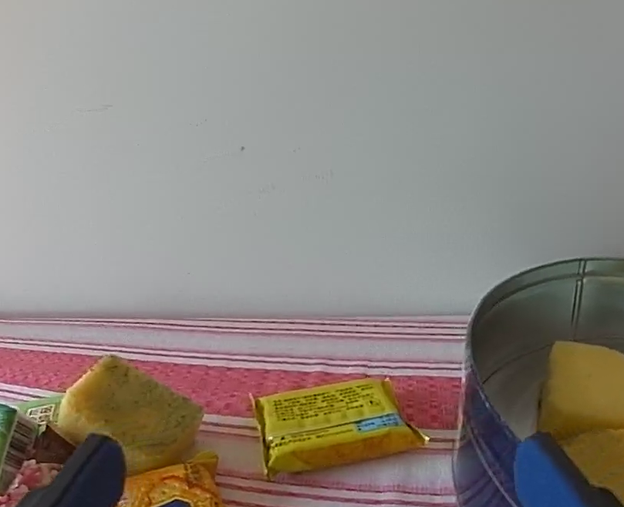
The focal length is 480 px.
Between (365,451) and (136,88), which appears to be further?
(136,88)

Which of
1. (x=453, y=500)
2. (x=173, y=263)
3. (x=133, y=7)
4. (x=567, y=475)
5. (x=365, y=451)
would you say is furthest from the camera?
(x=173, y=263)

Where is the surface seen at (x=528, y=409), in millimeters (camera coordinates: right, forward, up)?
(124, 241, -87)

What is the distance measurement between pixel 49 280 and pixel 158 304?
0.127 meters

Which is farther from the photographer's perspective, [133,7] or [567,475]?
[133,7]

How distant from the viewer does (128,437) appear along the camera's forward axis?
7.88 inches

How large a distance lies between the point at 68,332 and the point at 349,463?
0.977ft

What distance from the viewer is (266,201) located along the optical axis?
14.47 inches

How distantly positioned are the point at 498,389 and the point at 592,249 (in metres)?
0.167

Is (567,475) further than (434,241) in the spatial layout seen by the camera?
No

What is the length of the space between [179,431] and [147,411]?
0.020m

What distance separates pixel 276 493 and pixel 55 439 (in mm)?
115

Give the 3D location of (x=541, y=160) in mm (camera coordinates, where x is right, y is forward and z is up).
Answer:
(170, 322, 73)

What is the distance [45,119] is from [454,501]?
0.427 m

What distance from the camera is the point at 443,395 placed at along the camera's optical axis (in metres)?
0.269

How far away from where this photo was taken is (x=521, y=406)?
0.244 m

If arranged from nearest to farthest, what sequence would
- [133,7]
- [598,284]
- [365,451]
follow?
[365,451] → [598,284] → [133,7]

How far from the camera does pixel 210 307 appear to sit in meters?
0.408

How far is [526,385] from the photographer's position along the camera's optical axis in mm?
259

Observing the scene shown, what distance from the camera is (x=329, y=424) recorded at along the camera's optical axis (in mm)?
224

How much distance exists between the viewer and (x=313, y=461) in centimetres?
21.2

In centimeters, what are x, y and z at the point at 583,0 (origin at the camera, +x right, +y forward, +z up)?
(19.6, 27.2, 19.3)

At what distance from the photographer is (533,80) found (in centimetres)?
30.3
